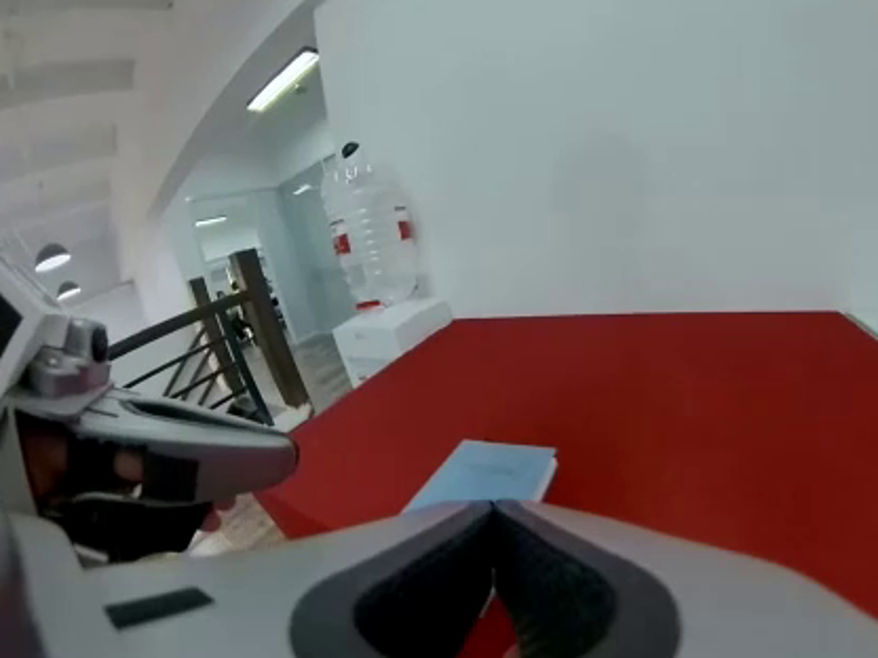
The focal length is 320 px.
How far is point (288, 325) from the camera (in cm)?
493.1
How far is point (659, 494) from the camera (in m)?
0.32
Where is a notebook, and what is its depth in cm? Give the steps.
Pixel: (486, 473)
Edges: (431, 477), (555, 466)
Size in the image = √((555 - 431)² + (477 - 466)²) = 124 px
Real size ≈ 16.6 cm
Distance = focal length × real size / size in the image = 320 × 16.6 / 124 = 42.8 cm
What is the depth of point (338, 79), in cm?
94.3
